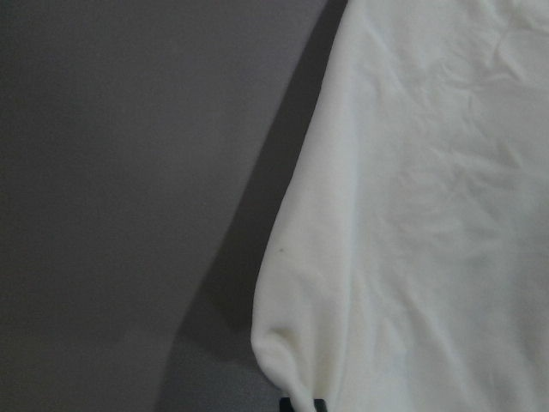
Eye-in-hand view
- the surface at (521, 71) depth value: 211 millimeters
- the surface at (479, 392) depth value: 221 millimeters
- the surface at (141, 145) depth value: 165 millimeters
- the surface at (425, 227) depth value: 207 millimeters
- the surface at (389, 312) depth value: 202 millimeters
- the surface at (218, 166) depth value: 176 millimeters
